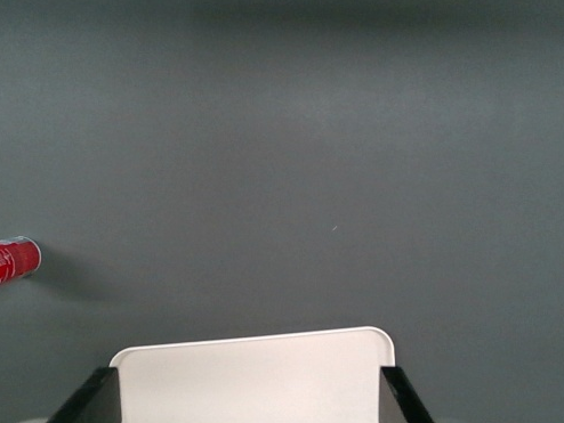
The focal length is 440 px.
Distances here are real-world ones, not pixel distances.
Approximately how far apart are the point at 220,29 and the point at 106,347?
1.443ft

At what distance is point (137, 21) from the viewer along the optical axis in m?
0.554

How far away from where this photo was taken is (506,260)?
597mm

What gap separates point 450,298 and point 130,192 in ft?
1.466

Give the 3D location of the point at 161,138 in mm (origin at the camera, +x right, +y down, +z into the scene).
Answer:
(-154, -93, 562)

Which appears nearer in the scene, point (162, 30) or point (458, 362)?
point (162, 30)

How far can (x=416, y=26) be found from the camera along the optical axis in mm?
575

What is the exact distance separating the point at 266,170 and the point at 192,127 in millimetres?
110

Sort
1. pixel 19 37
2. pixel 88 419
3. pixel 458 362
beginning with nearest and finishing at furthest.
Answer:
pixel 88 419 < pixel 19 37 < pixel 458 362

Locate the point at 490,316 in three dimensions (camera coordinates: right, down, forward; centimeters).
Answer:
(28.4, 14.4, 59.9)

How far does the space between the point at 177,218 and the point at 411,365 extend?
37.2 cm

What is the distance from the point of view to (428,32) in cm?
57.7

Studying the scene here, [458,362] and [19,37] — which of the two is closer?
[19,37]

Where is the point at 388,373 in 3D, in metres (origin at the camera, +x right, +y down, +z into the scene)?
(0.033, 0.050, 0.135)

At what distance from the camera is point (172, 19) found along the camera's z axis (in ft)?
1.825

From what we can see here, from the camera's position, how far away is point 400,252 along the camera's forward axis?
588 millimetres

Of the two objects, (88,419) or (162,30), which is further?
(162,30)

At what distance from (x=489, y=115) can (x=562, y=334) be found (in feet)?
1.047

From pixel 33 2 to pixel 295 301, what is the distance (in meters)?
0.504

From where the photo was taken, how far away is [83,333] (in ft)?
1.864

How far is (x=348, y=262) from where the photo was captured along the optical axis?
0.584m

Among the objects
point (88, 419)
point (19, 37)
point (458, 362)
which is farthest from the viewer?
point (458, 362)

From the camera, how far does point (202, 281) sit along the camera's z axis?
574mm
